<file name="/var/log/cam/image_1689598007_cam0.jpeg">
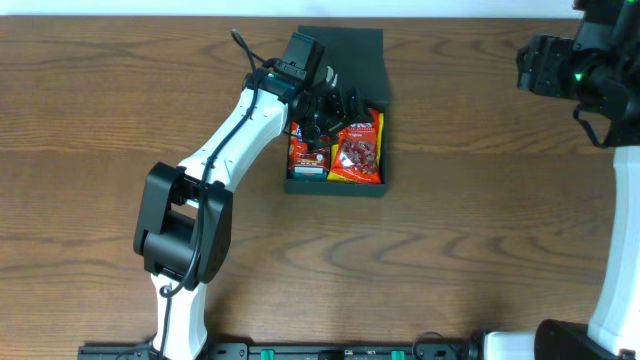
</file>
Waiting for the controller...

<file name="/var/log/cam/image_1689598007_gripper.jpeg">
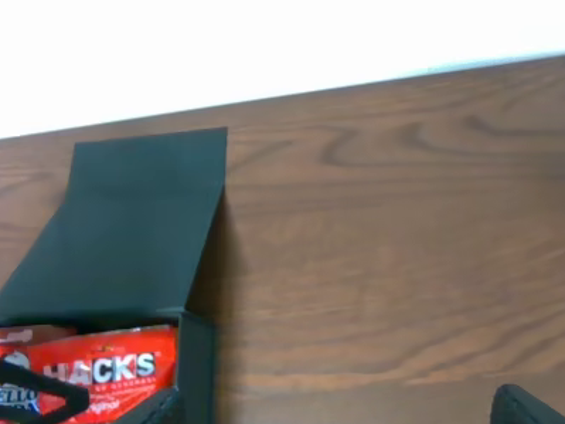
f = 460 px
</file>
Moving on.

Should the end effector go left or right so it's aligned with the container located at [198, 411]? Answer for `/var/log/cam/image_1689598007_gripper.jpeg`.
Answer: left
